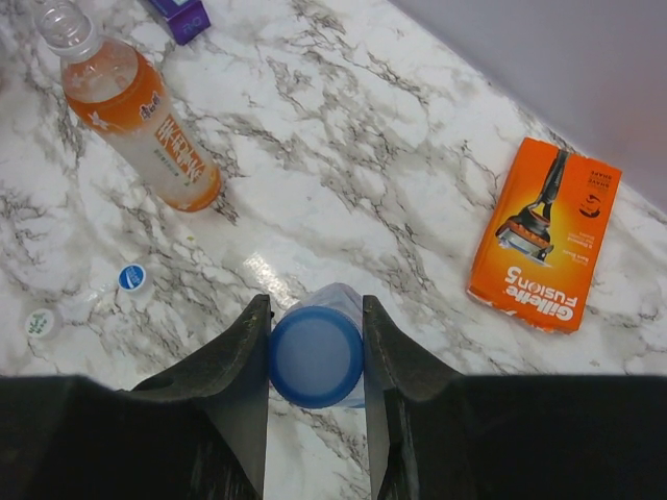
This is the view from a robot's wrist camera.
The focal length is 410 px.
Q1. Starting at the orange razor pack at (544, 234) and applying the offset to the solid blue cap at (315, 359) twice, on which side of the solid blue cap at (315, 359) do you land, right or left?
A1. left

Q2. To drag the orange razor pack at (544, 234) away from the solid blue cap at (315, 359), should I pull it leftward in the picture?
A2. no

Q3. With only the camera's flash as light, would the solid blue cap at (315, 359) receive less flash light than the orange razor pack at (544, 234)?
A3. no

